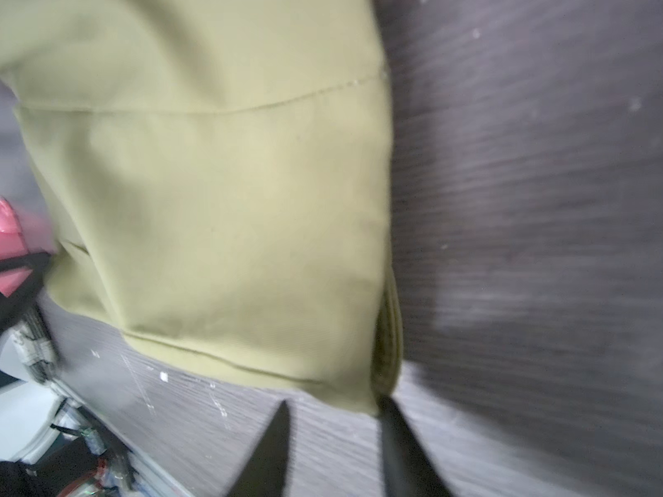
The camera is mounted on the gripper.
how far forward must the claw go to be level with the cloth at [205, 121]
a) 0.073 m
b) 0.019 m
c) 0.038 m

c

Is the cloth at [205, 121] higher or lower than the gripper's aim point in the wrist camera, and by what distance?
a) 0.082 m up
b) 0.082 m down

a

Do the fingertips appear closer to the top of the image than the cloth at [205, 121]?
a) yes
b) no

b

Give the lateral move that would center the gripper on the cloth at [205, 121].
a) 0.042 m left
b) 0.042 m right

a

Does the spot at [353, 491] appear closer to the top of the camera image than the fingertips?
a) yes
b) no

b

